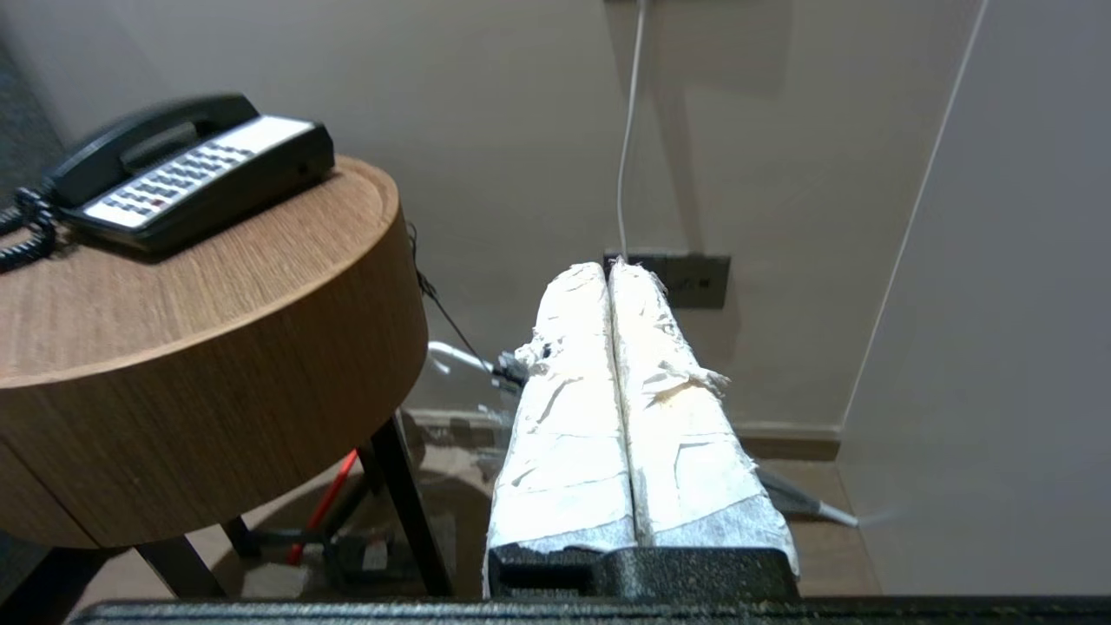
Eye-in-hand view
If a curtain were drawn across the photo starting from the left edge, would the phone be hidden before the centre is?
Yes
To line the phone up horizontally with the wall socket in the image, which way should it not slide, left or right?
Left
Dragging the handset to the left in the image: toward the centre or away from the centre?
Away from the centre
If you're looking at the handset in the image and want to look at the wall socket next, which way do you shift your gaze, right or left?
Right
